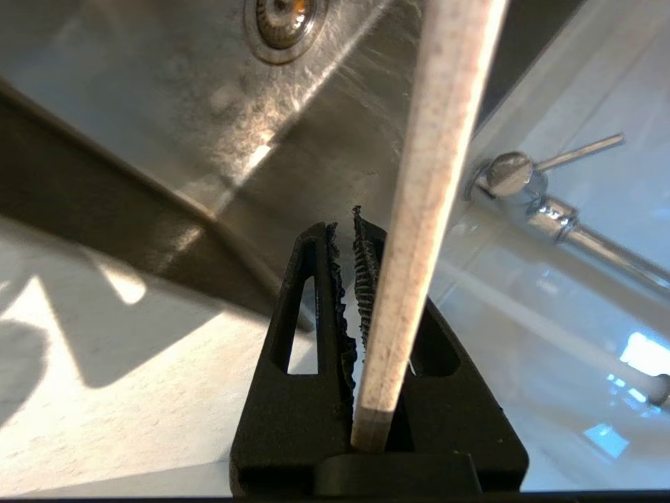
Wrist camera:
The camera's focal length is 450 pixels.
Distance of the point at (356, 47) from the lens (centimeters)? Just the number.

55.7

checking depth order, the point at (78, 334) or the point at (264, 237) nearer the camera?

point at (78, 334)

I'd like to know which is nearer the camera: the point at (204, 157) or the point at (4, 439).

point at (4, 439)

